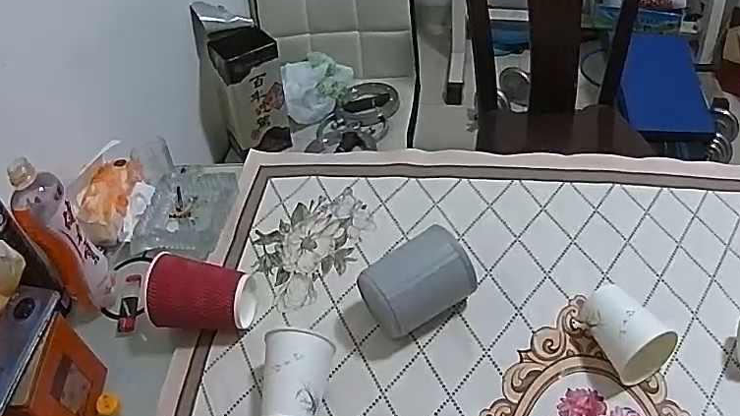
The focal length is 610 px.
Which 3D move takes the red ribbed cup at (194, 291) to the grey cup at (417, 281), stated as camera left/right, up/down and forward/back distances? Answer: 9.5 inches right, then 0.5 inches up, then 0.5 inches back
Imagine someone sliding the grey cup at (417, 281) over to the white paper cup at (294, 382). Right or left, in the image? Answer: left
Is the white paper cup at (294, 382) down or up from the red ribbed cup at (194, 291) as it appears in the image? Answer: down
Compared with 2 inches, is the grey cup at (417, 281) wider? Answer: yep
